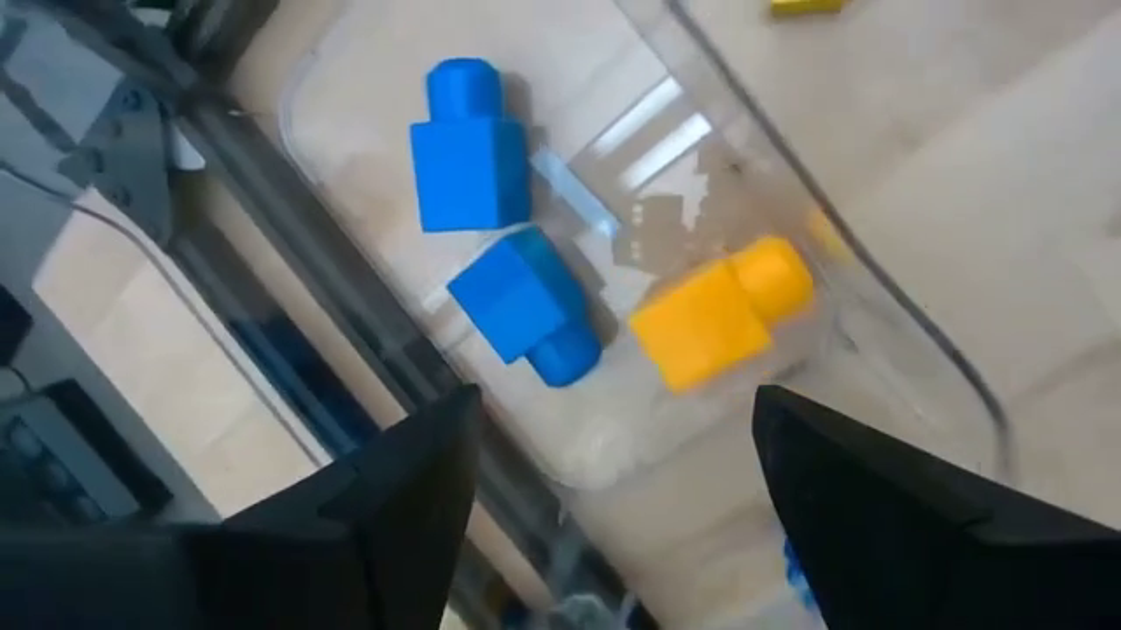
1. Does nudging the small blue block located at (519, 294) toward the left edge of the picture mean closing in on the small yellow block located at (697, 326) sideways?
no
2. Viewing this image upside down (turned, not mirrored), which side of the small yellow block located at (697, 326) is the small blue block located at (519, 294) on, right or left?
right
